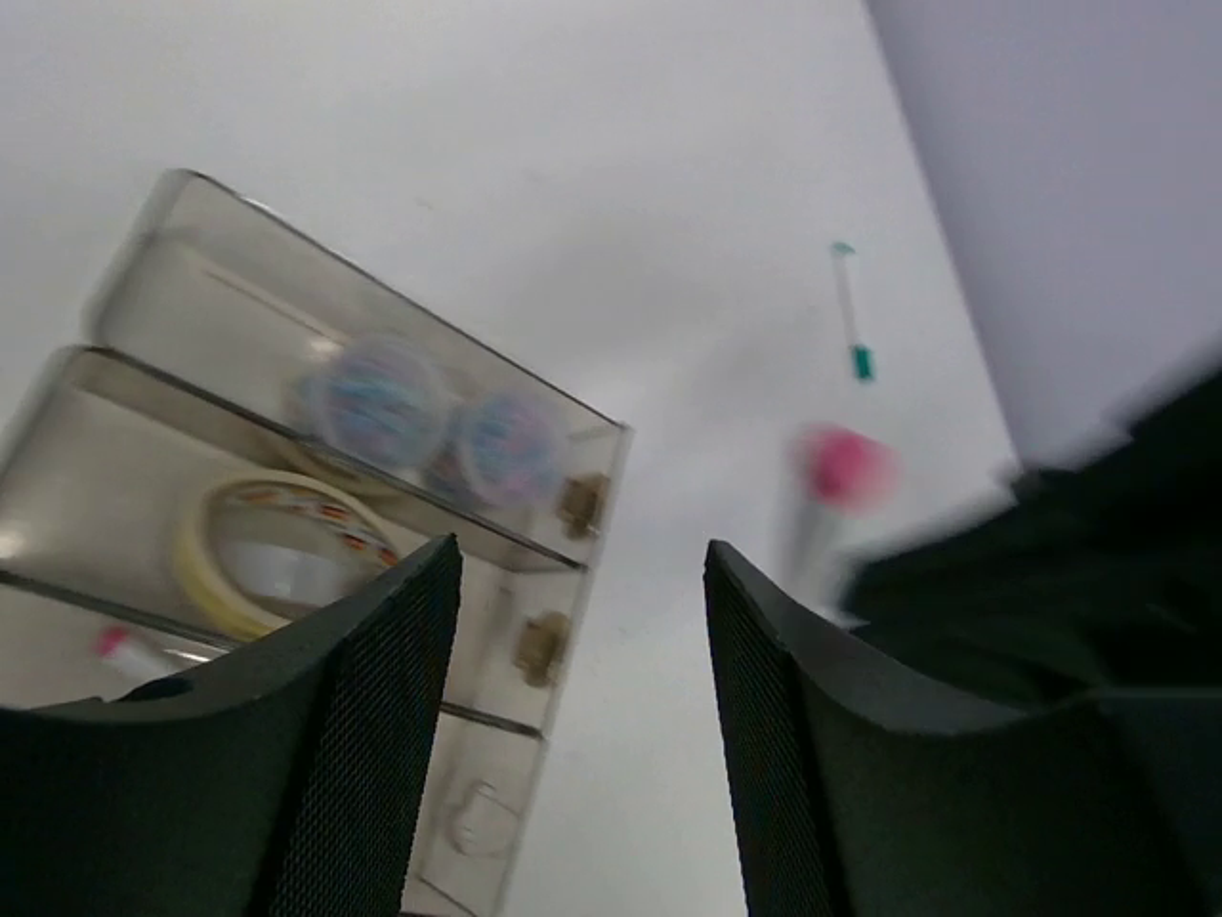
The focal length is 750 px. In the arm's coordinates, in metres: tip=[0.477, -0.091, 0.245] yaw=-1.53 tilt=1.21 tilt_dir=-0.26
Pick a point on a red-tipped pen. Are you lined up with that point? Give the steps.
Red-tipped pen: pixel (130, 656)
Where the gripper would land if lowered straight down: (303, 588)
Offset right in the picture ≈ -0.051 m
Offset up in the picture ≈ -0.027 m
Picture right, in the arm's axes = (cos(yaw), sin(yaw)) = (cos(-1.53), sin(-1.53)) = (0.041, -0.999)
Picture up, in the arm's axes = (-sin(yaw), cos(yaw)) = (0.999, 0.041)
Move = offset right × picture right + offset up × picture up = -0.051 × (0.041, -0.999) + (-0.027) × (0.999, 0.041) = (-0.029, 0.050) m
Goal = tip + move = (0.477, -0.091) + (-0.029, 0.050) = (0.448, -0.041) m
Length of the move = √((-0.029)² + 0.050²) = 0.058 m
Lined up (within 0.02 m)? 0.058 ≥ 0.02, so no
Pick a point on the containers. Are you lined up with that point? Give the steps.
Containers: pixel (230, 249)
Where the gripper would land if lowered straight down: (303, 588)
Offset right in the picture ≈ -0.036 m
Offset up in the picture ≈ 0.151 m
Picture right, in the arm's axes = (cos(yaw), sin(yaw)) = (cos(-1.53), sin(-1.53)) = (0.041, -0.999)
Picture up, in the arm's axes = (-sin(yaw), cos(yaw)) = (0.999, 0.041)
Move = offset right × picture right + offset up × picture up = -0.036 × (0.041, -0.999) + 0.151 × (0.999, 0.041) = (0.149, 0.042) m
Goal = tip + move = (0.477, -0.091) + (0.149, 0.042) = (0.626, -0.049) m
Length of the move = √(0.149² + 0.042²) = 0.155 m
Lined up (within 0.02 m)? 0.155 ≥ 0.02, so no
